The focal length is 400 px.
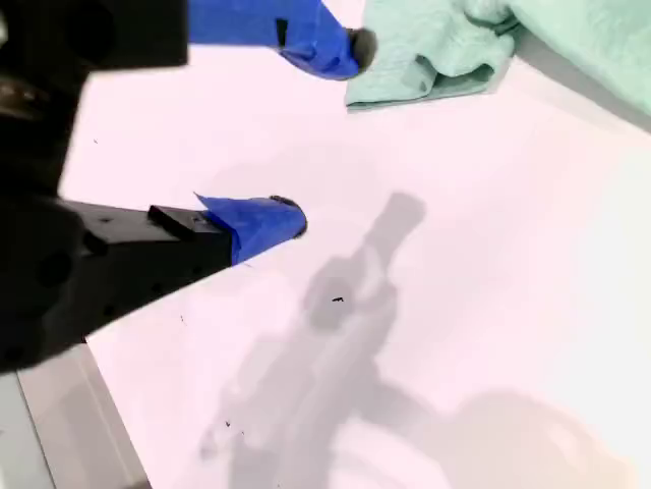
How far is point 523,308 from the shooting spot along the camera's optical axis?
4.44 inches

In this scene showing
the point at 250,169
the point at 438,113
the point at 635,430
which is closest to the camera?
the point at 635,430

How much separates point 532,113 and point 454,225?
0.039 metres

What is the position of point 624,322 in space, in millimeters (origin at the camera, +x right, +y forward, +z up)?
(74, 99, -18)

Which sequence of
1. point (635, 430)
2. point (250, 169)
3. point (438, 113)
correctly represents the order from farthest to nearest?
point (250, 169), point (438, 113), point (635, 430)

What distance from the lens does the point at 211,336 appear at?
193 mm

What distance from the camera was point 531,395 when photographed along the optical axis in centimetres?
10.9

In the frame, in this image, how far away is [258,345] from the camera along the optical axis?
0.173 meters

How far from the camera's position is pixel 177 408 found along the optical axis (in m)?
0.203

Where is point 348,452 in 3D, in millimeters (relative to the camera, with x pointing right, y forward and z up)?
(7, 142, -72)

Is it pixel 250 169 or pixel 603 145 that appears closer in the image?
pixel 603 145

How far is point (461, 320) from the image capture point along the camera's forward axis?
0.123m

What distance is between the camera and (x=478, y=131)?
125 mm

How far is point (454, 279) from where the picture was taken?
0.125 m

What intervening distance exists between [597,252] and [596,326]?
19 millimetres

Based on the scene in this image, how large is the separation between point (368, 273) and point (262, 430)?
8.3 centimetres

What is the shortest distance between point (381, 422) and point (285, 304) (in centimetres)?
5.9

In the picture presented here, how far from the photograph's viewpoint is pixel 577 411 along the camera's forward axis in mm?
103

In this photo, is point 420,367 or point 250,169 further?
point 250,169

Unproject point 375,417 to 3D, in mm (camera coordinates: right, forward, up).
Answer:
(16, 137, -57)

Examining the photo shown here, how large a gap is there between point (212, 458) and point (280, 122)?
15.7 centimetres

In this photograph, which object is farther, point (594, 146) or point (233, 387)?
point (233, 387)

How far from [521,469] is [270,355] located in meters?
0.099
